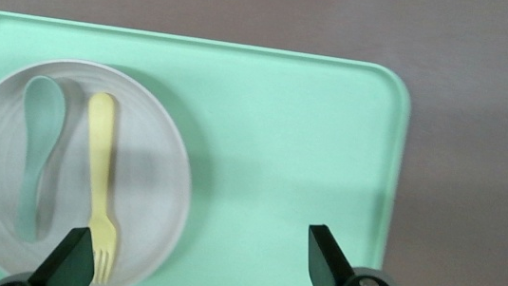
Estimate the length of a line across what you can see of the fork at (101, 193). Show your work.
True span ≈ 16.3 cm
Endpoints: (100, 92), (103, 283)
Span in pixels = √((103 − 100)² + (283 − 92)²) = 191 px
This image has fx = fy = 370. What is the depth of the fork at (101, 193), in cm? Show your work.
Distance = focal length × true span ÷ span in pixels = 370 × 16.3 ÷ 191 = 31.6 cm
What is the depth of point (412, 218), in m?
0.30
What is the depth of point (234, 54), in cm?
30.6
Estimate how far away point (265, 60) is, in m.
0.30
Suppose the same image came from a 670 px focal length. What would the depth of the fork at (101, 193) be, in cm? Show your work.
Distance = focal length × true span ÷ span in pixels = 670 × 16.3 ÷ 191 = 57.2 cm
